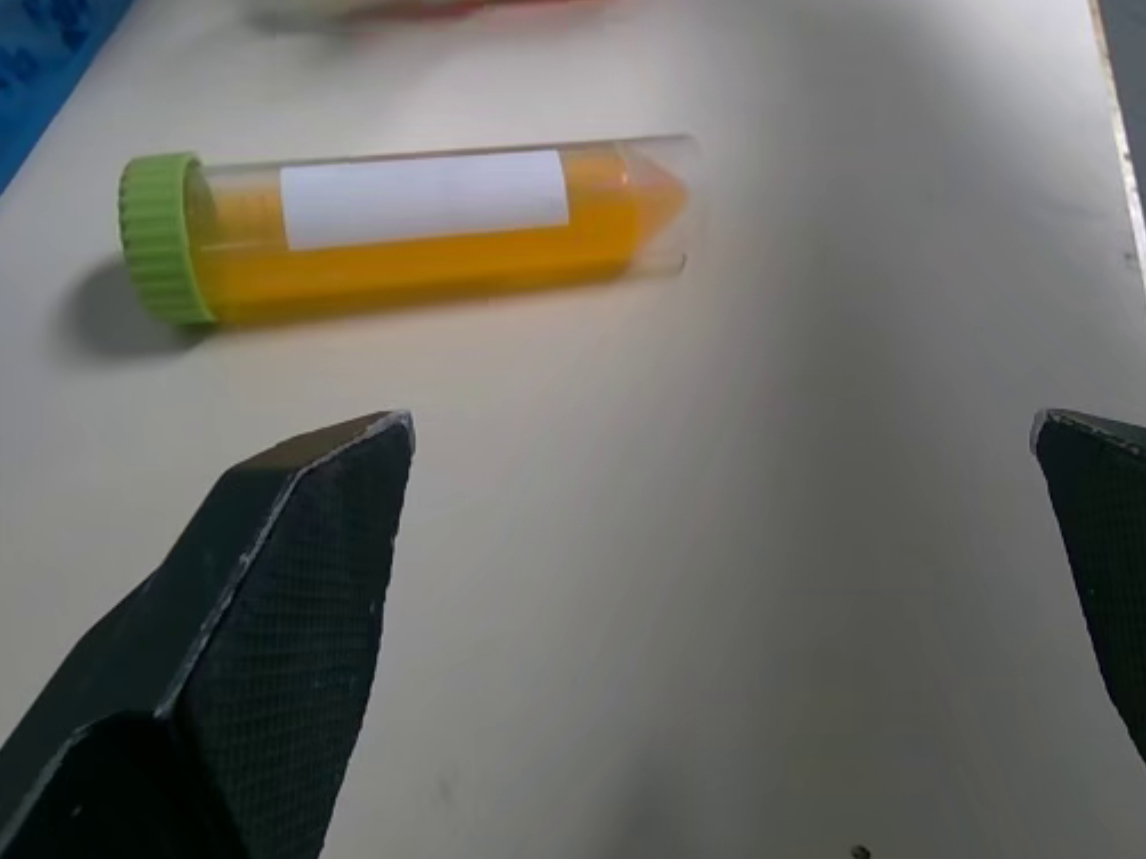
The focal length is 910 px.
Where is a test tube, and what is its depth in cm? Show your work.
Location: (300, 236)
Opposite edges: (122, 241), (686, 222)
Span in pixels = √((686 - 122)² + (241 - 222)²) = 564 px
Actual span ≈ 12.3 cm
Distance from the camera = focal length × actual span / span in pixels = 910 × 12.3 / 564 = 19.8 cm
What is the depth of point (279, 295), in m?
0.189
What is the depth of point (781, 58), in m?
0.278
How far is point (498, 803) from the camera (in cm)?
13.5
